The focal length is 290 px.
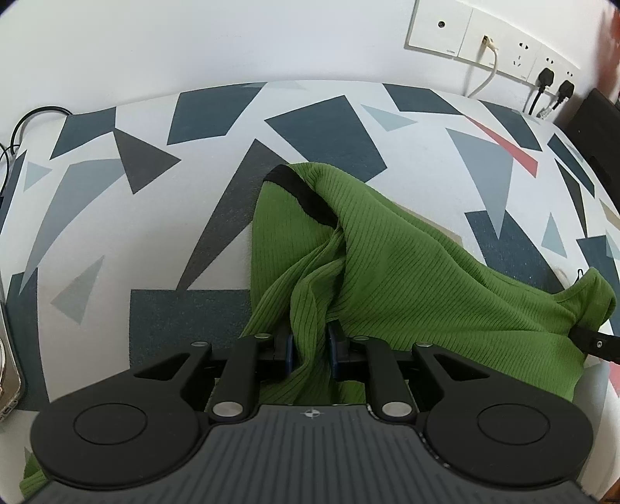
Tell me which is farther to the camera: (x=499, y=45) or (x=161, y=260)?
(x=499, y=45)

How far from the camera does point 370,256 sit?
0.506 feet

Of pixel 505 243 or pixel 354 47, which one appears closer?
pixel 505 243

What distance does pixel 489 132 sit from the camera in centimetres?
31.3

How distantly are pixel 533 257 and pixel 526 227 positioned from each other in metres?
0.04

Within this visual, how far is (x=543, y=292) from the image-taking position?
171 mm

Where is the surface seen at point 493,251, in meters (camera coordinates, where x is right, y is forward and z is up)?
(0.156, 0.212, 0.004)

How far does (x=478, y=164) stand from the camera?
27.0cm

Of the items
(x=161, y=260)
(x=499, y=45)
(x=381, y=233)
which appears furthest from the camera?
(x=499, y=45)

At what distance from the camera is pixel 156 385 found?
6.3 centimetres

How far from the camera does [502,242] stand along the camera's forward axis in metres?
0.22

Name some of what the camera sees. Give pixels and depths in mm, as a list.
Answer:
- green garment (407,279): 159 mm

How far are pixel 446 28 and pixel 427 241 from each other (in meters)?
0.33

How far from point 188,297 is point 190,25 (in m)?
0.30

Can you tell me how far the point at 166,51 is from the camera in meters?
0.25

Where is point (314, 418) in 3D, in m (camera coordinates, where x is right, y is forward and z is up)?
(0.001, 0.057, -0.036)

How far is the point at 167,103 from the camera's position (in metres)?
0.28

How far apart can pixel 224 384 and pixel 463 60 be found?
1.552 feet
